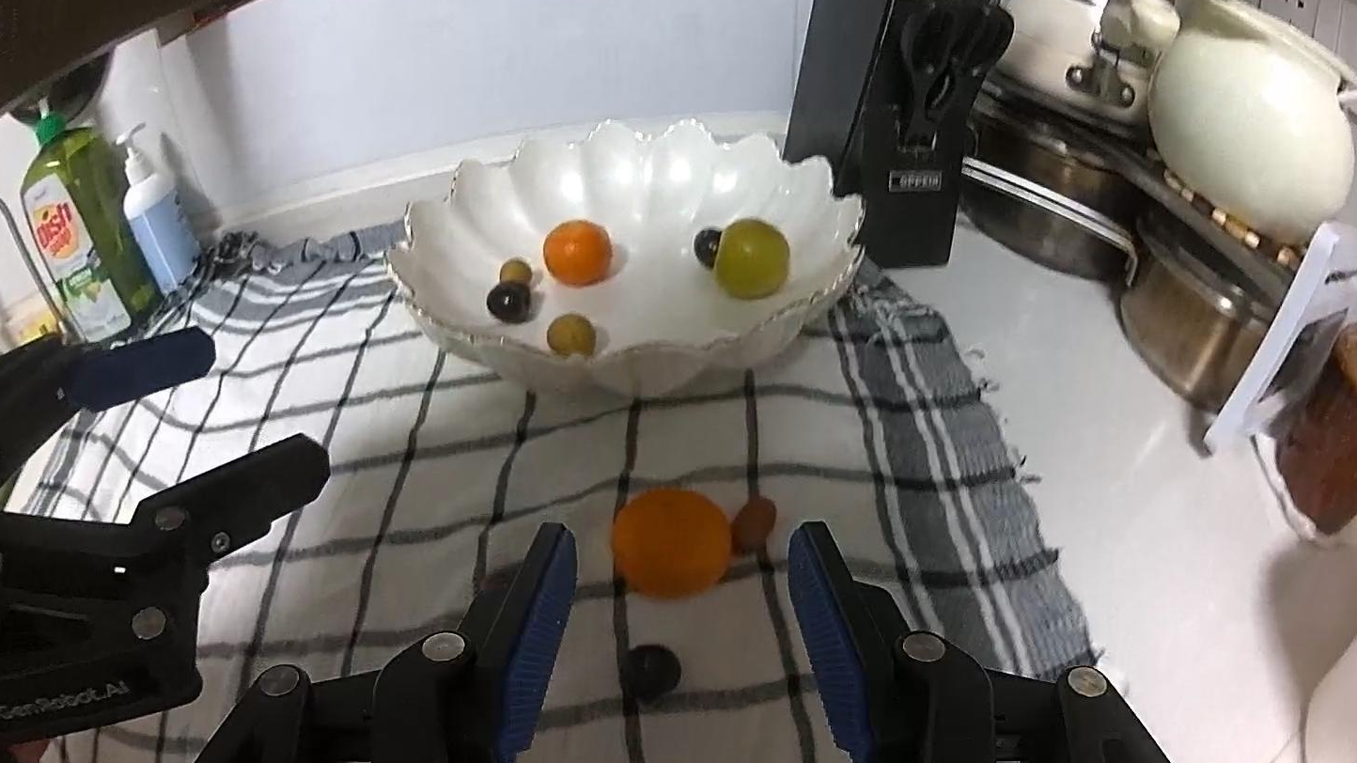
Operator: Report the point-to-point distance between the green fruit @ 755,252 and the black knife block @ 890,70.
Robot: 14.2 centimeters.
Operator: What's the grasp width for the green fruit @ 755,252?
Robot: 4.3 centimeters.
